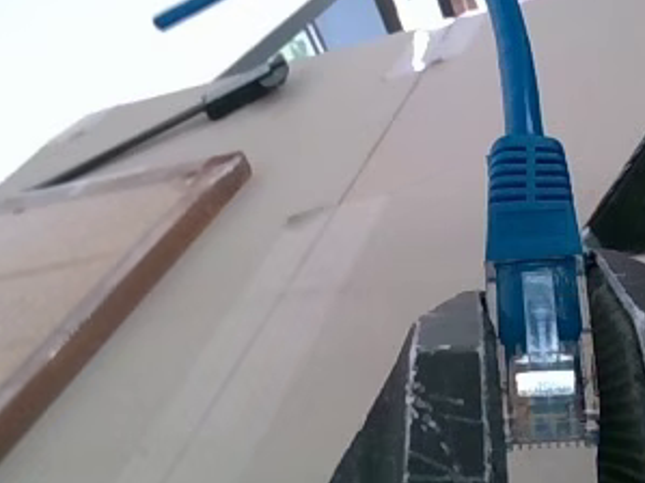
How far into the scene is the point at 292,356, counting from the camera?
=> Estimated at 34.5 centimeters.
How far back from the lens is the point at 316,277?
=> The point at 316,277 sits about 39.1 centimeters away.
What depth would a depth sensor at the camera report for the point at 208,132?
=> Roughly 65.4 centimeters from the viewpoint.
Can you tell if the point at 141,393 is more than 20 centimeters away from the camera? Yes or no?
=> yes
